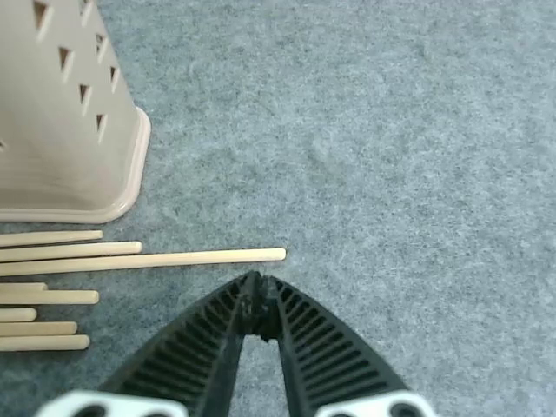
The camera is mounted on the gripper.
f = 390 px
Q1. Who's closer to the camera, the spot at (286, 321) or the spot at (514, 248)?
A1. The spot at (286, 321) is in front.

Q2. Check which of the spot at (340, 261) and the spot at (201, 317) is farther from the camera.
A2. Farther: the spot at (340, 261)

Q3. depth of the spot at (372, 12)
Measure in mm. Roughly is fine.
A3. Roughly 273 mm from the viewpoint.

